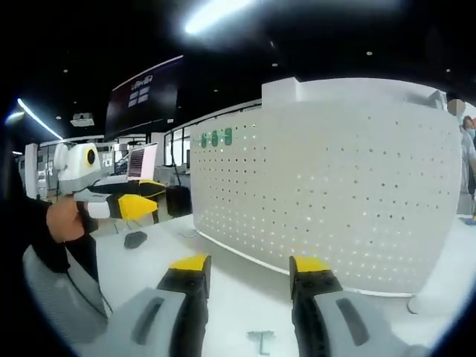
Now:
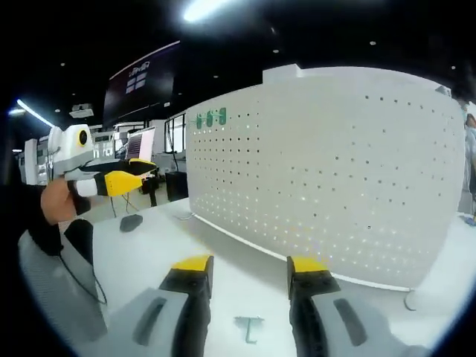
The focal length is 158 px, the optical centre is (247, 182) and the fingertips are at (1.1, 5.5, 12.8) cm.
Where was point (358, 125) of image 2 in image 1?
[360, 147]
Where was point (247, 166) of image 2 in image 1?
[253, 187]
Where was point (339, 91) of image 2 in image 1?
[342, 113]
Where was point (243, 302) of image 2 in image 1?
[253, 316]
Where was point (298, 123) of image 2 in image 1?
[303, 146]
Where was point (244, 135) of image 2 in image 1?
[250, 156]
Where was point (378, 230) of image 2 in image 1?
[380, 245]
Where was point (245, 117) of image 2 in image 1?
[250, 139]
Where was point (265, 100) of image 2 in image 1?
[269, 122]
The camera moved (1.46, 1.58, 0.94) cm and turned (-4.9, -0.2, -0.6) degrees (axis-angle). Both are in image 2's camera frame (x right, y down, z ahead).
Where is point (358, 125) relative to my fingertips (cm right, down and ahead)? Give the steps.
Match in image 1: (360, 147)
Lens distortion: too large to triangulate
Depth by eye ≈ 18.2 cm
Right of the camera ≈ 16.7 cm
Down from the camera ≈ -8.7 cm
Offset = (right, down, depth) − fingertips = (16.7, -8.7, 18.2) − (1.1, 5.5, 12.8) = (15.6, -14.2, 5.4) cm
Would the fingertips close on that exact spot? no
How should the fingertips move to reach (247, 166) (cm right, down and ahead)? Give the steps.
Match in image 1: (253, 187)
Lens distortion: small
Without the rotation = (253, 187) rotated by (4.9, 0.2, 0.6) degrees = (254, 174)
Disparity in y = 174 − 166 = 8 px, too small to triangulate
Depth by eye ≈ 33.5 cm
Right of the camera = (x − centre x) × depth ÷ focal length = (247 − 247) × 33.5 ÷ 158 = 0.0 cm
Down from the camera = (y − centre y) × depth ÷ focal length = (166 − 182) × 33.5 ÷ 158 = -3.4 cm
Offset = (right, down, depth) − fingertips = (0.0, -3.4, 33.5) − (1.1, 5.5, 12.8) = (-1.1, -8.9, 20.7) cm
Would the fingertips close on that exact spot? no
